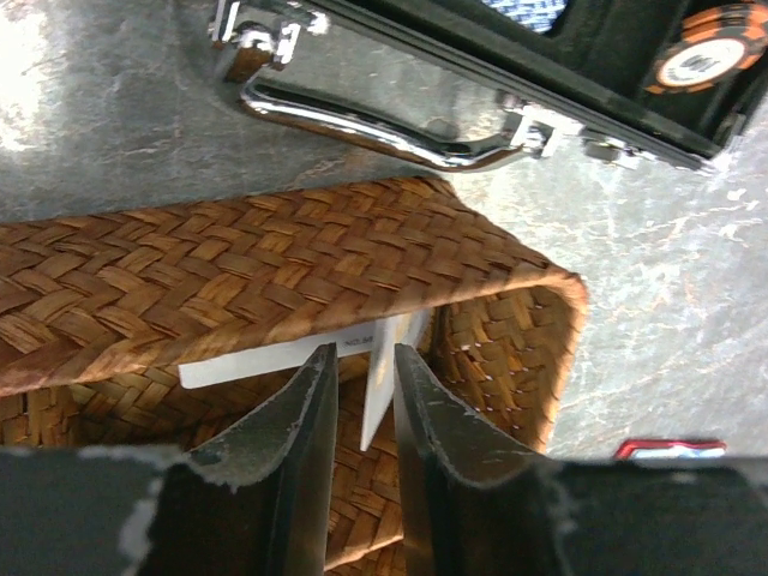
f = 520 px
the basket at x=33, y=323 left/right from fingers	Left: 0.068 metres
